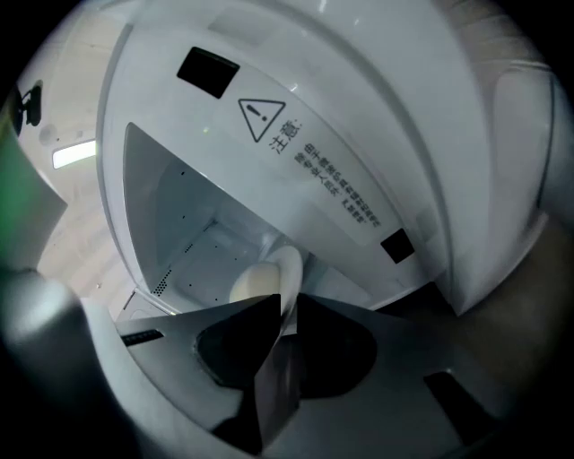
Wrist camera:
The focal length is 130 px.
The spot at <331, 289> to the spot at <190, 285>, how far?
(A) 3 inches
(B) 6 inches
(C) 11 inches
(C)
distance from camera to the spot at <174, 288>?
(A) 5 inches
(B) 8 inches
(B)
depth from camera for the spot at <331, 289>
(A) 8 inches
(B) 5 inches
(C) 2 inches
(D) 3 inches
(B)
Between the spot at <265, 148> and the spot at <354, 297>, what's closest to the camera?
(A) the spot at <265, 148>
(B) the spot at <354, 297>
(A)
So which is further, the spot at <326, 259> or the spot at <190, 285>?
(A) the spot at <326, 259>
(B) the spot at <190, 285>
(B)
